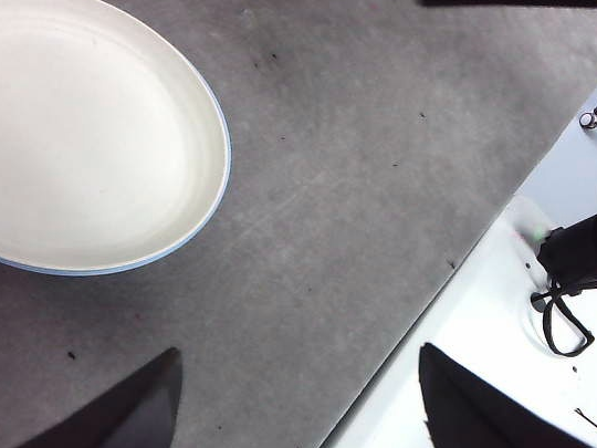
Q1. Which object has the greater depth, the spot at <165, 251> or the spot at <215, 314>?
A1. The spot at <215, 314>.

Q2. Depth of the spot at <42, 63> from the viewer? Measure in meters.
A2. ~0.330m.

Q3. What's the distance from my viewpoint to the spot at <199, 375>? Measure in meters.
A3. ~0.324m.

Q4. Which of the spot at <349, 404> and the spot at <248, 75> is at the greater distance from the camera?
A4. The spot at <248, 75>.

